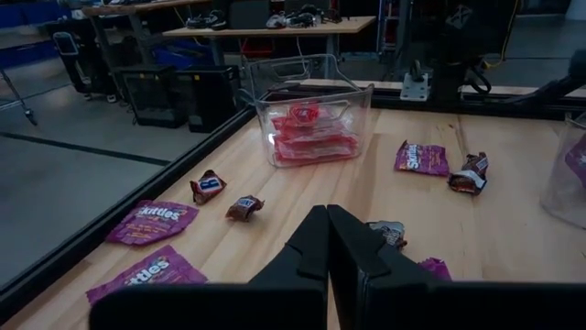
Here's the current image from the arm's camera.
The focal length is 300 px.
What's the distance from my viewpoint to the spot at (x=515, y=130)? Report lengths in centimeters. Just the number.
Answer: 48.8
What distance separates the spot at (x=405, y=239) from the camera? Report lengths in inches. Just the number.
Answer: 12.0
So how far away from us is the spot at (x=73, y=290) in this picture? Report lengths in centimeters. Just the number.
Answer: 28.0
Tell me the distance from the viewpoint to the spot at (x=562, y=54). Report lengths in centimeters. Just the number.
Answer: 342.0
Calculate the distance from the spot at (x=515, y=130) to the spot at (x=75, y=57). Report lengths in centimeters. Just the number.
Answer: 409.0
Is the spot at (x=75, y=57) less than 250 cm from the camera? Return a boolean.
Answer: False
